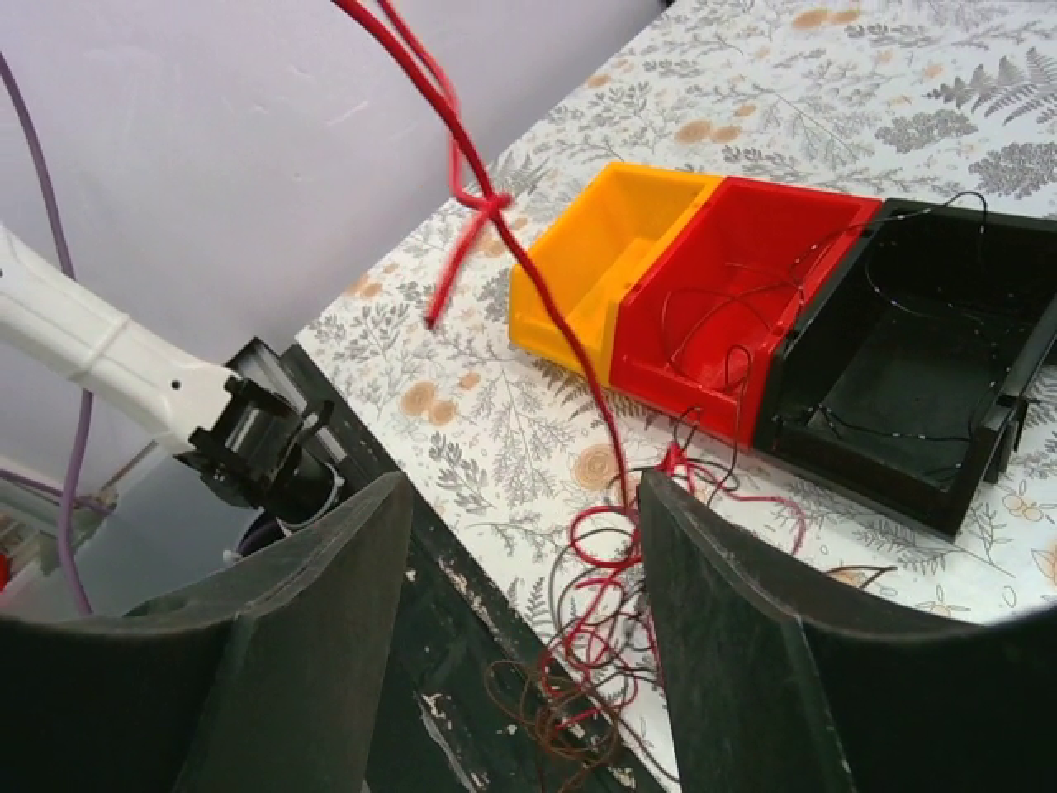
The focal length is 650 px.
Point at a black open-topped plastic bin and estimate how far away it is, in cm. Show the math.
Pixel: (904, 370)
Edges: (859, 501), (963, 208)
Size in pixels = sqrt((963 - 859)^2 + (501 - 208)^2) = 311 px
Real size: about 18.5 cm
Depth = focal length * real size / size in pixels = 650 * 18.5 / 311 = 38.7 cm
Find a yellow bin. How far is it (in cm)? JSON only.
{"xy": [597, 251], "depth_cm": 58.9}
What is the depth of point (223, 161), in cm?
71.0
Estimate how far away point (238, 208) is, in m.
0.74
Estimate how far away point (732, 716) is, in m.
0.08
